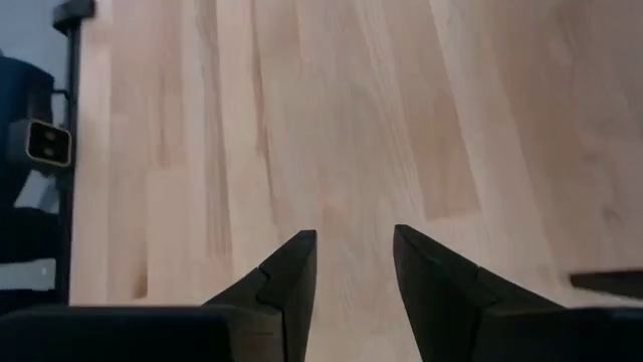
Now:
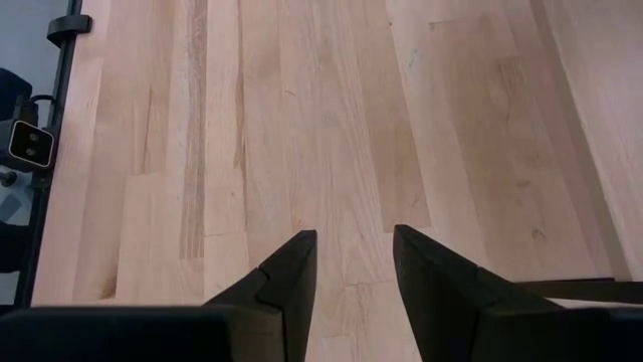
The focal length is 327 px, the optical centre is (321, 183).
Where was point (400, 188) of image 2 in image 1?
[443, 168]
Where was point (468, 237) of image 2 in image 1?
[525, 222]
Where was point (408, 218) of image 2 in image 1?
[453, 203]
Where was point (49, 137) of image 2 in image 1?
[66, 134]
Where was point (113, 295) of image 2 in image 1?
[145, 294]
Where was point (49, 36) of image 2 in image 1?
[55, 24]
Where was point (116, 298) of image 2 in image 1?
[147, 297]
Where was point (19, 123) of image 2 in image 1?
[34, 123]
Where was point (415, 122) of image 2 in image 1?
[457, 90]
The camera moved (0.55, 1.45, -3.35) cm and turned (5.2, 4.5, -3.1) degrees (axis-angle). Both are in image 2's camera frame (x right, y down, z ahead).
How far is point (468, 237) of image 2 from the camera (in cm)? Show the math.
Match in image 1: (525, 222)
Lens distortion: small
Corrected for the turn = (525, 222) rotated by (-5.2, -4.5, 3.1) degrees = (491, 260)
Disparity in x = 491 - 468 = 23 px
Pixels from centre = 491 - 321 = 170 px
Depth = (focal length * move right - pixels from centre * move ahead) / disparity = (327 * 0.55 - 170 * (-3.35)) / 23 = (179.85 - (-569.5)) / 23 = 749.35 / 23 = 32.6 cm
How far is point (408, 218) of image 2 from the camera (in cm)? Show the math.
Match in image 1: (453, 203)
Lens distortion: small
Corrected for the turn = (453, 203) rotated by (-5.2, -4.5, 3.1) degrees = (423, 238)
Disparity in y = 238 - 218 = 20 px
Pixels from centre = 238 - 183 = 55 px
Depth = (focal length * move down - pixels from centre * move ahead) / disparity = (327 * 1.45 - 55 * (-3.35)) / 20 = (474.15 - (-184.25)) / 20 = 658.4 / 20 = 32.9 cm
